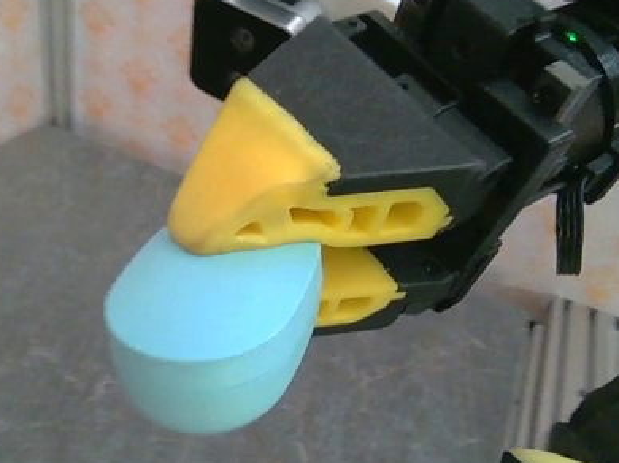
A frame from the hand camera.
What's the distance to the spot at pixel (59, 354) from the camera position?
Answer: 0.54 meters from the camera.
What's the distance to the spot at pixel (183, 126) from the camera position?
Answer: 0.86 meters from the camera.
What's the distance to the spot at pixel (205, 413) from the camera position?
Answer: 0.12 meters from the camera.
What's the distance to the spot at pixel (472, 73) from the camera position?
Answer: 0.16 meters from the camera.
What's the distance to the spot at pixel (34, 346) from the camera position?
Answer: 0.54 meters from the camera.
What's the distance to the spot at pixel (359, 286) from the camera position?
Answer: 0.17 meters from the camera.
